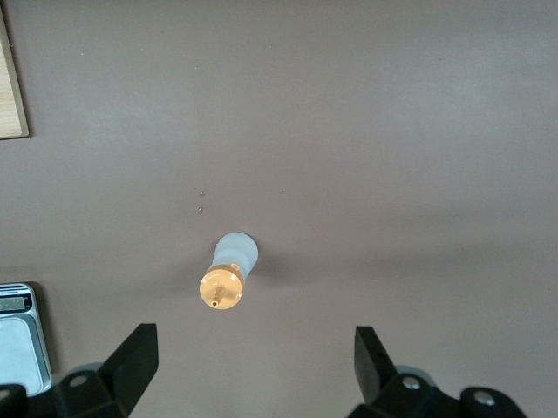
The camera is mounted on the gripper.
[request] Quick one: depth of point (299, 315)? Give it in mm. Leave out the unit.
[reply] 592
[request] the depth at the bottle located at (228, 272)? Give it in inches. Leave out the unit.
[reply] 16.3
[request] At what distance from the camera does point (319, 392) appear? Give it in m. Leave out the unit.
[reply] 0.619
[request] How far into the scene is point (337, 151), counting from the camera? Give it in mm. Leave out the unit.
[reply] 542
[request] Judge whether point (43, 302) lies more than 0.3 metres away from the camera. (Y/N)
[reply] Y
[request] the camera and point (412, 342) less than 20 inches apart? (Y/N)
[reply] N
